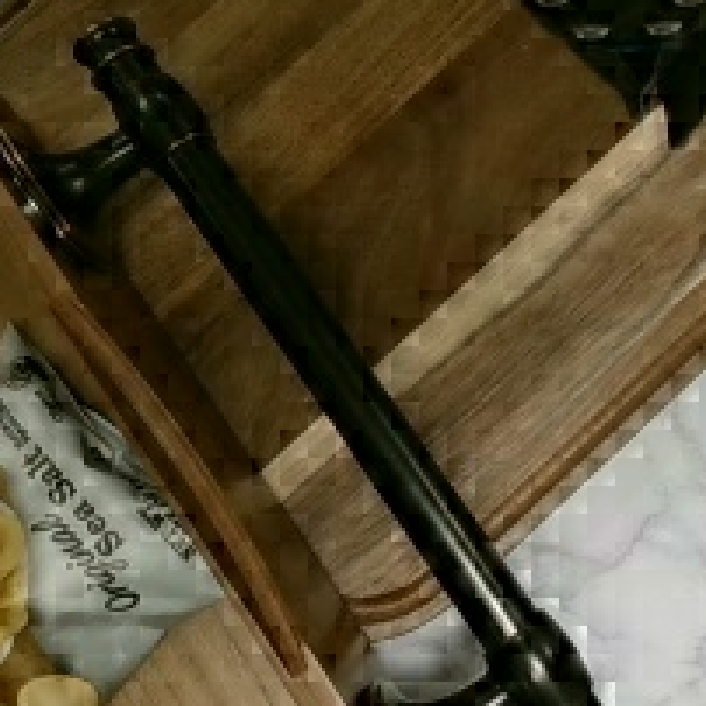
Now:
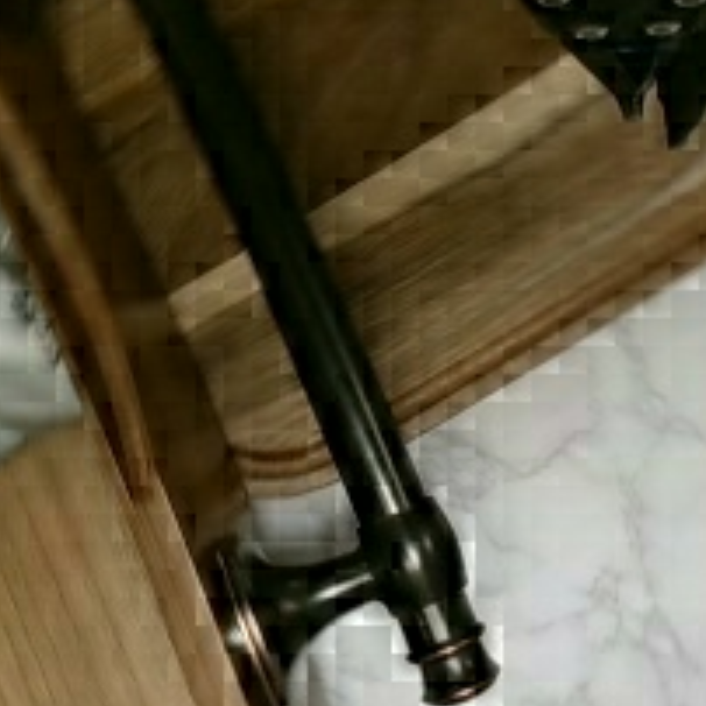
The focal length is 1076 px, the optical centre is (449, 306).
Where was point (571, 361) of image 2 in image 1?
[634, 450]
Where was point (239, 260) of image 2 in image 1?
[318, 424]
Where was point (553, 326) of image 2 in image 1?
[610, 426]
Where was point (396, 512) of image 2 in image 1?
[515, 630]
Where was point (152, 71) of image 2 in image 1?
[211, 271]
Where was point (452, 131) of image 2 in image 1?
[483, 271]
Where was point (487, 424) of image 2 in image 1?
[568, 526]
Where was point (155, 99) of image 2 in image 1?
[218, 295]
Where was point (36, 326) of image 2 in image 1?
[165, 526]
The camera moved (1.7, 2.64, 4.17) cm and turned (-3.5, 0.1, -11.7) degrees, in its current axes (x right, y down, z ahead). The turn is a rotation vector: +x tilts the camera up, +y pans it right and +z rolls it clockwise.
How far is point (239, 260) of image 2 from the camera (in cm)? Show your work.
In image 1: (318, 424)
Lens distortion: small
Corrected for the turn = (318, 424) rotated by (3.5, -0.1, 11.7) degrees = (302, 329)
Disparity in y = 329 - 260 = 69 px
Pixels from centre = 329 - 306 = 23 px
Depth = (focal length * move down - pixels from centre * move ahead) / disparity = (1076 * 2.64 - 23 * 4.17) / 69 = (2840.64 - 95.91) / 69 = 2744.73 / 69 = 39.8 cm
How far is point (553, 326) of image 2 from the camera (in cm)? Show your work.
In image 1: (610, 426)
Lens distortion: small
Corrected for the turn = (610, 426) rotated by (3.5, -0.1, 11.7) degrees = (586, 390)
Disparity in y = 390 - 326 = 64 px
Pixels from centre = 390 - 306 = 84 px
Depth = (focal length * move down - pixels from centre * move ahead) / disparity = (1076 * 2.64 - 84 * 4.17) / 64 = (2840.64 - 350.28) / 64 = 2490.36 / 64 = 38.9 cm
